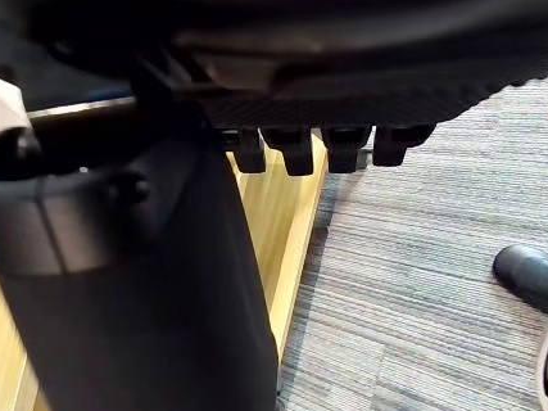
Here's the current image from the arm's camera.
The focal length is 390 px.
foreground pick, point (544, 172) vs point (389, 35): point (389, 35)
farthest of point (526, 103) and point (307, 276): point (307, 276)
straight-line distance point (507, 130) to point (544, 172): 3.2 inches
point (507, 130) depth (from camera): 21.2 inches
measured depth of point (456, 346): 20.3 inches
